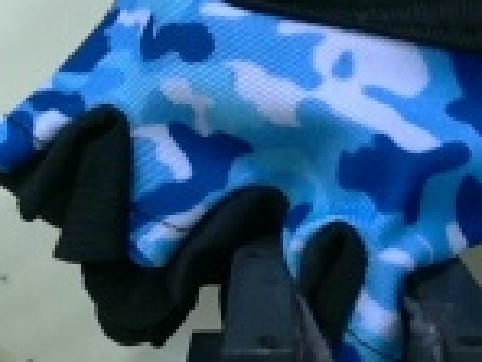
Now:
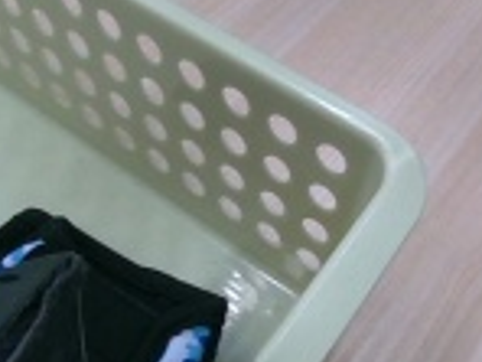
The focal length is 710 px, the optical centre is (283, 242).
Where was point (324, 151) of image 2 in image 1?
out of view
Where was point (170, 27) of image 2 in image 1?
out of view
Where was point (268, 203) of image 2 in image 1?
out of view
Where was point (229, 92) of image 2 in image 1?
out of view
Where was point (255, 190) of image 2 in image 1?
out of view
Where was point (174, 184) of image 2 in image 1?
out of view
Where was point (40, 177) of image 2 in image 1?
out of view
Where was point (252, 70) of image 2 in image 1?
out of view
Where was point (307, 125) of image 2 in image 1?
out of view
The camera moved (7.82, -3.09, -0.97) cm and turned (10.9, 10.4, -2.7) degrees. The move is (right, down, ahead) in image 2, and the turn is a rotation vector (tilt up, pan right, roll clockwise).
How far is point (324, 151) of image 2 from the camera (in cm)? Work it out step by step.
In image 1: out of view, so can't triangulate
Depth ≈ 17.6 cm
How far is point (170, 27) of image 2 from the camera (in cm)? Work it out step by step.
In image 1: out of view, so can't triangulate
Depth ≈ 18.2 cm
